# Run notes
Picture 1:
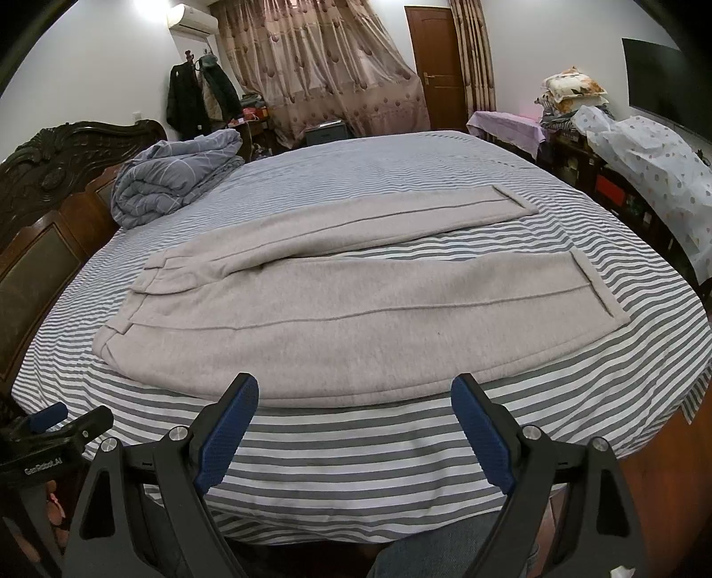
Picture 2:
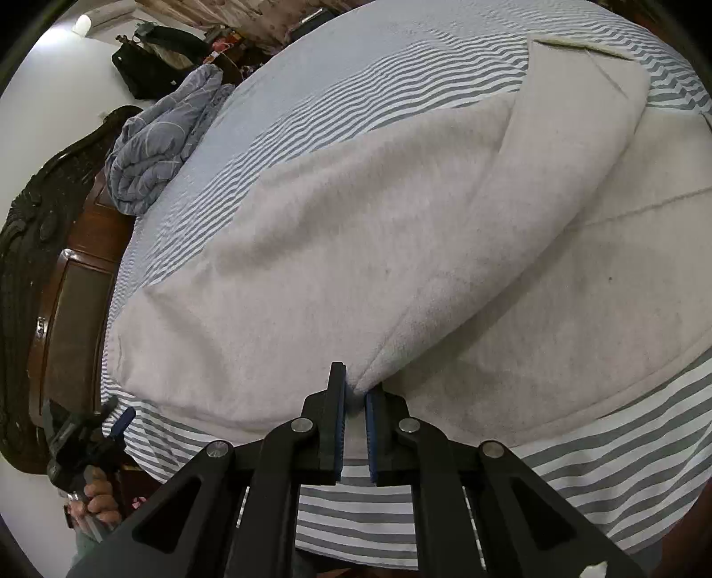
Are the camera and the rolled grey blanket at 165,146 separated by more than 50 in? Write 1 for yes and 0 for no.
0
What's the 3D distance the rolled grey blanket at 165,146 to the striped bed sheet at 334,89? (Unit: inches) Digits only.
30.4
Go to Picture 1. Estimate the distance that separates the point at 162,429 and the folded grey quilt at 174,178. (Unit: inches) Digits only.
40.4
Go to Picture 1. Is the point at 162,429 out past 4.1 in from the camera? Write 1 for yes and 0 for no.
1
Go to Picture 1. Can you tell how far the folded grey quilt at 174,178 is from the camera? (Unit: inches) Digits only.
33.5
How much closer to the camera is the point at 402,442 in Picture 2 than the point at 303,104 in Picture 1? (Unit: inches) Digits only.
101.6
